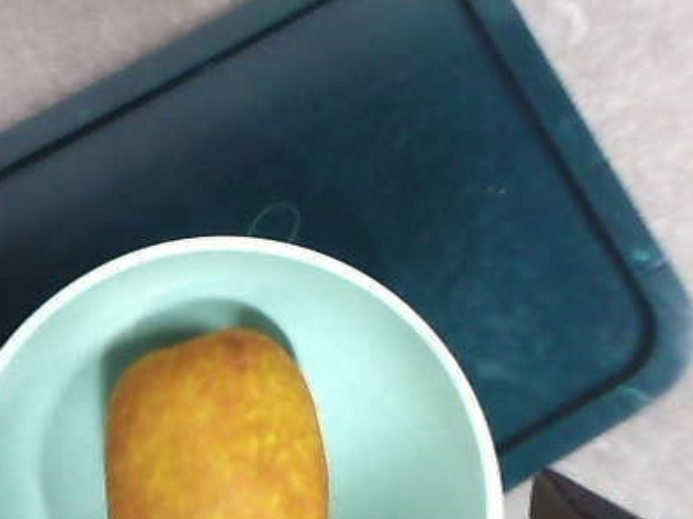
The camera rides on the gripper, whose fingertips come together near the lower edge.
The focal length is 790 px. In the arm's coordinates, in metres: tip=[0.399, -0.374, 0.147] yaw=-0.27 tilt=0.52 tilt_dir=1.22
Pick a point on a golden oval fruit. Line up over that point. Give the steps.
Golden oval fruit: at (215, 471)
Where the gripper would land: (236, 474)
Gap right in the image ≈ -0.004 m
Gap up in the image ≈ 0.001 m
Image right, in the arm's axes = (cos(yaw), sin(yaw)) = (cos(-0.27), sin(-0.27)) = (0.964, -0.267)
Image up, in the arm's axes = (-sin(yaw), cos(yaw)) = (0.267, 0.964)
Move = gap right × image right + gap up × image up = -0.004 × (0.964, -0.267) + 0.001 × (0.267, 0.964) = (-0.004, 0.002) m
New position = tip + move = (0.399, -0.374) + (-0.004, 0.002) = (0.395, -0.372) m
Length of the move = √((-0.004)² + 0.002²) = 0.004 m
Lined up before moving (within 0.02 m)? 0.004 < 0.02, so yes
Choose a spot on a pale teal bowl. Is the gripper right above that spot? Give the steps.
Pale teal bowl: at (425, 460)
Where the gripper would land: (236, 474)
Gap right in the image ≈ 0.047 m
Gap up in the image ≈ 0.003 m
Image right, in the arm's axes = (cos(yaw), sin(yaw)) = (cos(-0.27), sin(-0.27)) = (0.964, -0.267)
Image up, in the arm's axes = (-sin(yaw), cos(yaw)) = (0.267, 0.964)
Move = gap right × image right + gap up × image up = 0.047 × (0.964, -0.267) + 0.003 × (0.267, 0.964) = (0.046, -0.010) m
New position = tip + move = (0.399, -0.374) + (0.046, -0.010) = (0.445, -0.384) m
Length of the move = √(0.046² + (-0.010)²) = 0.047 m
Lined up (within 0.02 m)? 0.047 ≥ 0.02, so no
